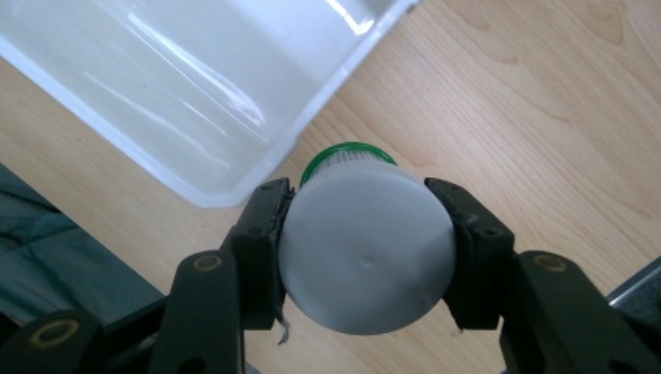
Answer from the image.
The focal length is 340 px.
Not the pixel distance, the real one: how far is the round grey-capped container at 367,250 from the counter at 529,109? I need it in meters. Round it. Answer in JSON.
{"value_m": 0.25}
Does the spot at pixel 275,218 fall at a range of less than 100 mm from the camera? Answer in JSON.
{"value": true}
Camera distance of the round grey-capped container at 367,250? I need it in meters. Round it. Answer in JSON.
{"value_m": 0.08}
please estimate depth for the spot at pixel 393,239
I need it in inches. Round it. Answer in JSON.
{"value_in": 3}
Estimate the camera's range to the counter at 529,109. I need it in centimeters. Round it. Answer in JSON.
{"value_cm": 26}
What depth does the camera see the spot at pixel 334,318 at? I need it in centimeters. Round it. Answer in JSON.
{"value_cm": 8}
